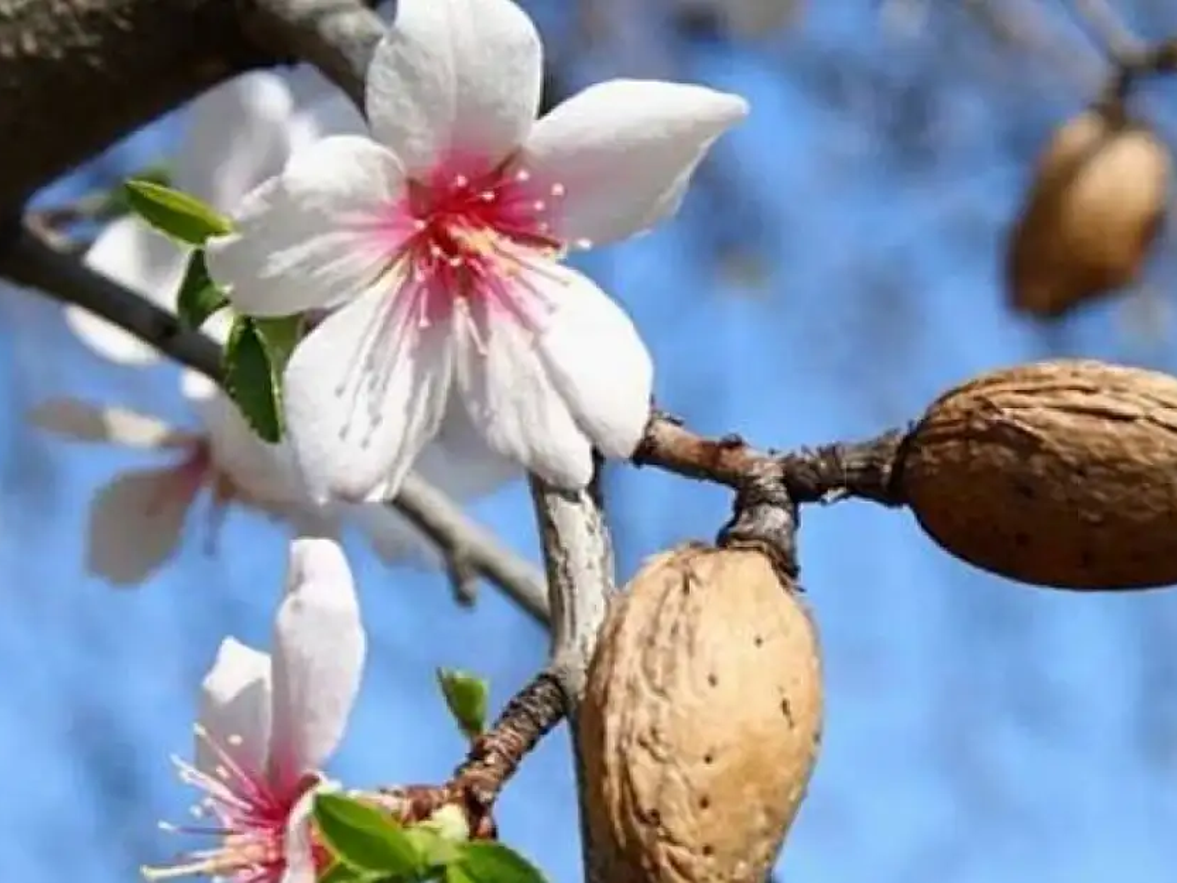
Is the white flower seen at (198, 469) nearer the camera than the fuzzy almond husk seen at (1114, 479), or is it the reverse? Answer in a sentence. Answer: Comparing how far the white flower seen at (198, 469) and the fuzzy almond husk seen at (1114, 479) are from the camera, the nearer is the fuzzy almond husk.
How much further away from here is the blurred almond fruit seen at (1087, 214) than the surface at (797, 684)? Answer in a sentence. Answer: The blurred almond fruit seen at (1087, 214) sits deeper in the scene than the surface at (797, 684), by 23 cm.
how far is the white flower seen at (198, 469) from the fuzzy almond husk seen at (1114, 479) in real life
Answer in a sentence. Answer: In the real scene, the fuzzy almond husk seen at (1114, 479) and the white flower seen at (198, 469) are separated by 13 cm, point to point.
